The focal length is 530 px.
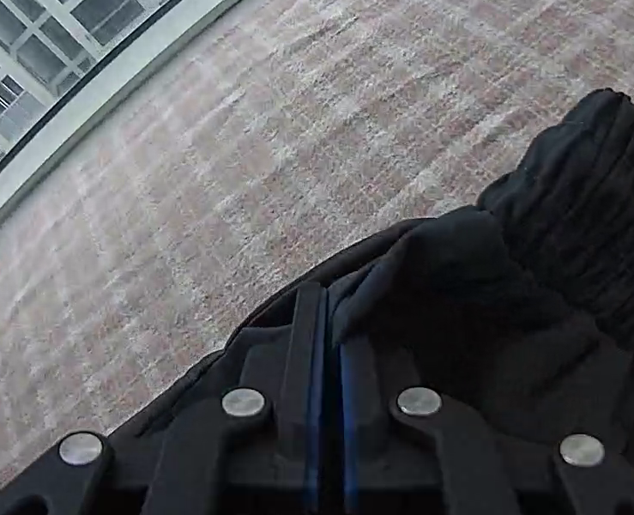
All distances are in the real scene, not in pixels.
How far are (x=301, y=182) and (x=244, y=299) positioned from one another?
7.8 centimetres

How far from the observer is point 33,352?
364 mm

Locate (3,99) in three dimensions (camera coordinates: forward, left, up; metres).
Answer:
(0.430, 0.309, 0.141)

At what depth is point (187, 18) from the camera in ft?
1.39

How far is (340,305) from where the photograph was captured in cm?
11.6

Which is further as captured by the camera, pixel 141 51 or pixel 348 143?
pixel 141 51

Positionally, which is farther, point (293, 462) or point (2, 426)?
point (2, 426)

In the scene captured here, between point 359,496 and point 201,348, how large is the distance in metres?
0.24

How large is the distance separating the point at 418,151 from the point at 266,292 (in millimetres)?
116

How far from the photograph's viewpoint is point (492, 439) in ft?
0.24

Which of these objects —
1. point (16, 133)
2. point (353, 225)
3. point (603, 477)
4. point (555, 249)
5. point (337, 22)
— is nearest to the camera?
point (603, 477)

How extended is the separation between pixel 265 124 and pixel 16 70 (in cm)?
27.4

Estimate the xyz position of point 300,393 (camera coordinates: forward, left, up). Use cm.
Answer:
(8.6, 0.3, -2.3)

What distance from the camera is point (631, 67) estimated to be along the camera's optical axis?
0.24 meters

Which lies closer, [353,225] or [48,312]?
[353,225]

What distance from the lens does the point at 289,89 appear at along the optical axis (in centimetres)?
34.9

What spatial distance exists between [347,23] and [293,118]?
87 millimetres

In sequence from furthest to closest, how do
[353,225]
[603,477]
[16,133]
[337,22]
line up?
[16,133], [337,22], [353,225], [603,477]

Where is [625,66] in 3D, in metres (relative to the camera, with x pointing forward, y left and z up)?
(0.247, -0.177, 0.101)

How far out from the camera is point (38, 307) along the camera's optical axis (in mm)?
380

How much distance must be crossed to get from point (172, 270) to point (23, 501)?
0.908 feet

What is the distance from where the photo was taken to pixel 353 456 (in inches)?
2.95

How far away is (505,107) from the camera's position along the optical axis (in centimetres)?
27.3
